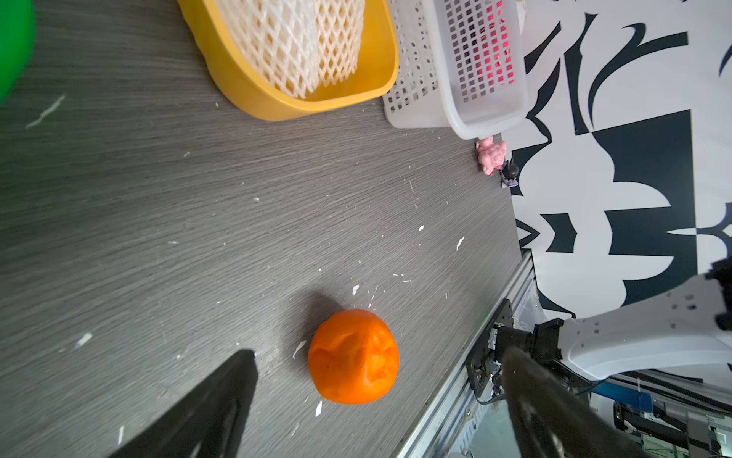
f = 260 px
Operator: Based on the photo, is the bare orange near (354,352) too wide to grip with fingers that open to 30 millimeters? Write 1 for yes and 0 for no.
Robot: 1
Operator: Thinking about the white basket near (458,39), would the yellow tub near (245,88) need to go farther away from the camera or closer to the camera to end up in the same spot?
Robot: Farther
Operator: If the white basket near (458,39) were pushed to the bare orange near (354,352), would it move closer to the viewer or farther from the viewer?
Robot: Closer
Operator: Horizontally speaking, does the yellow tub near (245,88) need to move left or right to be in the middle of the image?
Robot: Right
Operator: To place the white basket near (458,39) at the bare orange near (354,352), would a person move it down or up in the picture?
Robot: Down
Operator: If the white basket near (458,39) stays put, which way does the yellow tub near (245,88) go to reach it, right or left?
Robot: Right
